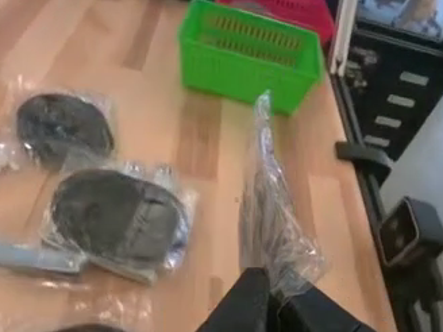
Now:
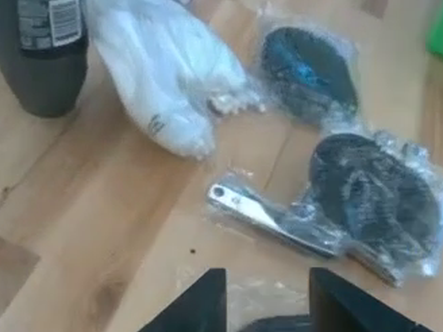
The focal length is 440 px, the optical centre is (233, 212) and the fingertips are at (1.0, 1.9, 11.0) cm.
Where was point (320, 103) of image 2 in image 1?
[70, 151]
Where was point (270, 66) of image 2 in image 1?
[22, 131]
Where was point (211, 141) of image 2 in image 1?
out of view
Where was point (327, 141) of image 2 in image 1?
[67, 180]
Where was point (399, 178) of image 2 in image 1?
[140, 196]
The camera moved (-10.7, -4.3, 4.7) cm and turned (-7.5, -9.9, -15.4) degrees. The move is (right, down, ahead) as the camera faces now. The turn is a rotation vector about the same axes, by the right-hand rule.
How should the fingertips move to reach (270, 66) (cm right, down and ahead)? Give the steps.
Match in image 1: (22, 131)
Lens distortion: small
Without the rotation = (22, 131) rotated by (7.5, 9.9, 15.4) degrees = (137, 34)
Disparity in x = 137 - 270 = -133 px
Pixels from centre = 137 - 233 = -96 px
Depth = (focal length × move right - pixels from centre × move ahead) / disparity = (440 × (-10.7) - (-96) × 4.7) / (-133) = (-4708 - (-451.2)) / (-133) = -4256.8 / (-133) = 32.0 cm
Right of the camera = (x - centre x) × depth / focal length = (270 - 233) × 32.0 / 440 = 2.7 cm
Down from the camera = (y - centre y) × depth / focal length = (66 - 212) × 32.0 / 440 = -10.6 cm
From the fingertips = (right, down, depth) - fingertips = (2.7, -10.6, 32.0) - (1.0, 1.9, 11.0) = (1.7, -12.5, 21.0) cm
Is that point where the fingertips would close? no
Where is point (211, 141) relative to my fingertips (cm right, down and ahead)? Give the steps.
Match in image 1: out of view, so can't triangulate
Estimated depth ≈ 26.0 cm
Right of the camera = (x - centre x) × depth / focal length = (211 - 233) × 26.0 / 440 = -1.3 cm
Down from the camera = (y - centre y) × depth / focal length = (141 - 212) × 26.0 / 440 = -4.2 cm
From the fingertips = (right, down, depth) - fingertips = (-1.3, -4.2, 26.0) - (1.0, 1.9, 11.0) = (-2.3, -6.1, 15.0) cm
Is that point where the fingertips would close? no
